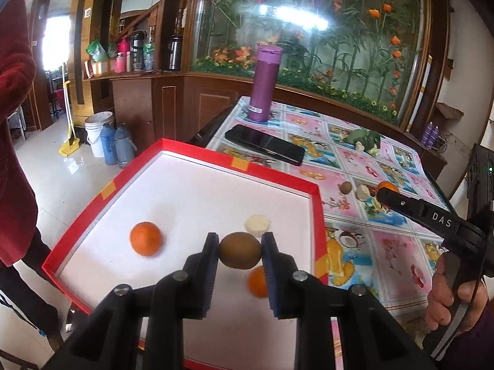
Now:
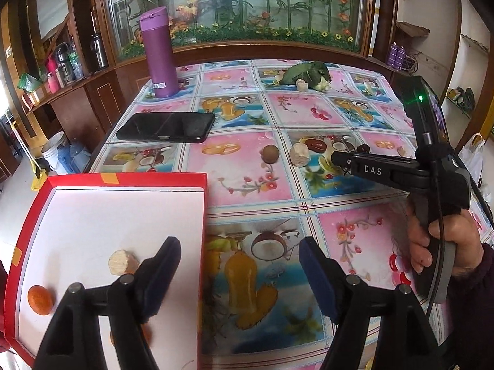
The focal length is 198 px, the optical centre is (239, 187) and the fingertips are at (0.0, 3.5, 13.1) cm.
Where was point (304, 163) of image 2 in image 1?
[365, 199]
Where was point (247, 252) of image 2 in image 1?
[337, 240]
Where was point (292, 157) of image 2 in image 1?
[359, 193]
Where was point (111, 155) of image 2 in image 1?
[222, 149]
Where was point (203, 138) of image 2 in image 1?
[300, 163]
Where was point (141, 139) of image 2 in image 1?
[248, 146]
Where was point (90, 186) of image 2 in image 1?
[211, 163]
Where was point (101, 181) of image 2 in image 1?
[228, 163]
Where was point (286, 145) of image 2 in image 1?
[353, 186]
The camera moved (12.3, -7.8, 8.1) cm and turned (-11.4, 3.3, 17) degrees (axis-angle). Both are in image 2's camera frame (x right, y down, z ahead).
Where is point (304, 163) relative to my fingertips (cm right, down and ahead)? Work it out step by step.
Match in image 1: (365, 199)
Lens distortion: too large to triangulate
Depth by eye ≈ 24.2 cm
Right of the camera ≈ 8.4 cm
Down from the camera ≈ -3.1 cm
Offset = (right, down, depth) - fingertips = (8.4, -3.1, 24.2) - (0.0, 3.5, 13.1) = (8.4, -6.6, 11.1) cm
Between the fingers? no
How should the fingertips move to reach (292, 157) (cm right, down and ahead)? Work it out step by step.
Match in image 1: (359, 193)
Lens distortion: too large to triangulate
Depth by eye ≈ 24.3 cm
Right of the camera ≈ 6.8 cm
Down from the camera ≈ -3.8 cm
Offset = (right, down, depth) - fingertips = (6.8, -3.8, 24.3) - (0.0, 3.5, 13.1) = (6.8, -7.3, 11.2) cm
Between the fingers? no
